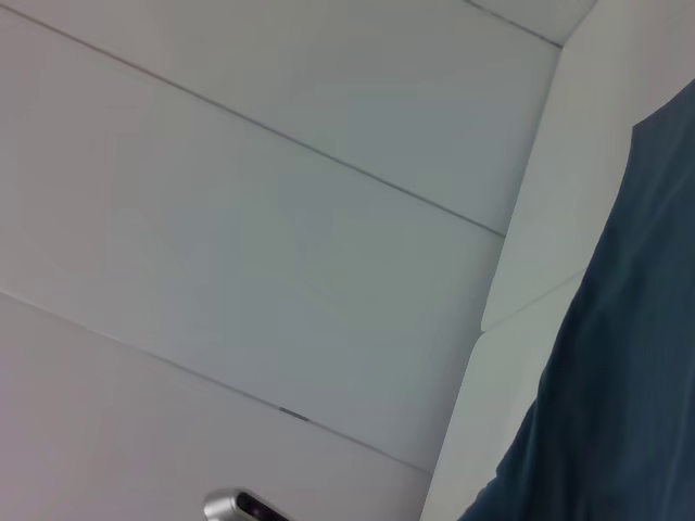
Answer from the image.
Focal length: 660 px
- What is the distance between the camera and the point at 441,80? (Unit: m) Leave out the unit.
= 1.160
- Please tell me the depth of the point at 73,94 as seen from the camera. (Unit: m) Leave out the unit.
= 1.049
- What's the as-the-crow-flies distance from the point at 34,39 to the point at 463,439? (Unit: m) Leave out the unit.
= 0.901
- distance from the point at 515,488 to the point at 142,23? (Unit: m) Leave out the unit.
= 0.932
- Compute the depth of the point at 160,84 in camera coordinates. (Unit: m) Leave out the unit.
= 1.076
